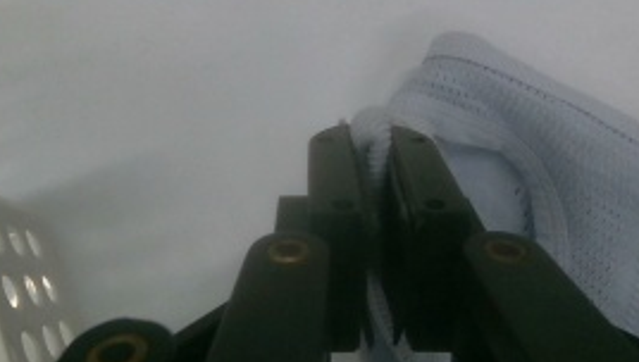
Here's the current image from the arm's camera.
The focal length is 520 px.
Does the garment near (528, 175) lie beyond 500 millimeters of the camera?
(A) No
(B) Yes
A
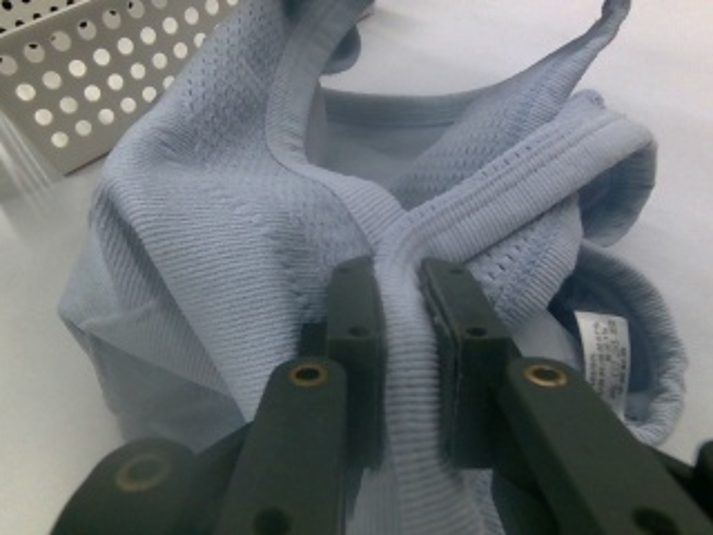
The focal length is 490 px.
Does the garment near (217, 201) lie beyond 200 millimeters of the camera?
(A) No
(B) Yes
A
